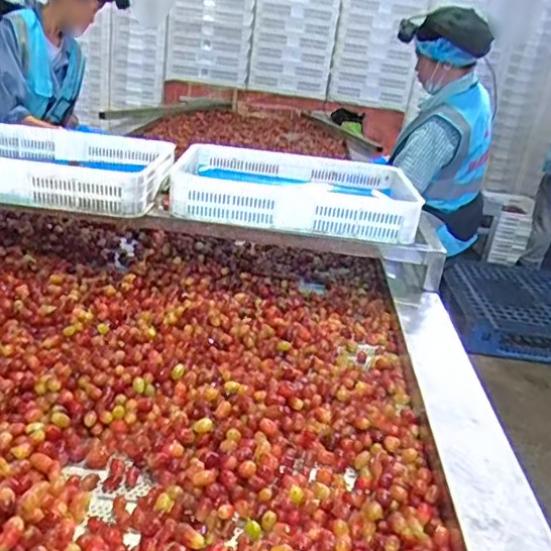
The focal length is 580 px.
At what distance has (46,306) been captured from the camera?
3.952 ft

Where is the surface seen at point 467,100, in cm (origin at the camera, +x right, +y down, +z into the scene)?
(59.5, -54.2, 179.5)

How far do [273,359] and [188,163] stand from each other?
0.773m

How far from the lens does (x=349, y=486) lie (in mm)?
838

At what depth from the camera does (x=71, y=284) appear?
1291mm

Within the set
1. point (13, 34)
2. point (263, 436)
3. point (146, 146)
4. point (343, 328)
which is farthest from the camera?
point (13, 34)

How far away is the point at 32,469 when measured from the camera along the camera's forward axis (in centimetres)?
77.8

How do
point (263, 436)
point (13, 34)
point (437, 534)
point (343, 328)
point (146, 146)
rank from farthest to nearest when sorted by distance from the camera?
point (13, 34) > point (146, 146) > point (343, 328) > point (263, 436) > point (437, 534)

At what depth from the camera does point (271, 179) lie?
5.852 feet

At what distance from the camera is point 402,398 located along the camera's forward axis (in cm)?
108.6

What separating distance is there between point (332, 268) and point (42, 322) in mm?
848

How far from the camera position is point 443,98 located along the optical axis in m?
1.667

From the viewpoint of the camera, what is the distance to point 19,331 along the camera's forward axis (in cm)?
113.5

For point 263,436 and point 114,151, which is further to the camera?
point 114,151

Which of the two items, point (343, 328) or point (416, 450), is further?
point (343, 328)

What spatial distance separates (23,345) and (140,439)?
34.5 centimetres

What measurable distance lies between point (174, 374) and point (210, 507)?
297 mm

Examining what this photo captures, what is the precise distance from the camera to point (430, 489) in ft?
2.686

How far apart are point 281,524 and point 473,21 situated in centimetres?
150.3

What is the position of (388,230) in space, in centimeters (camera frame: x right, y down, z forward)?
(27.0, -10.8, 139.4)

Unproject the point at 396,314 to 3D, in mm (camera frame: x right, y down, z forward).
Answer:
(280, 90, 1347)

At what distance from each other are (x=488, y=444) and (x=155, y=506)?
48.7cm

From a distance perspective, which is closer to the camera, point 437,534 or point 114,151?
point 437,534
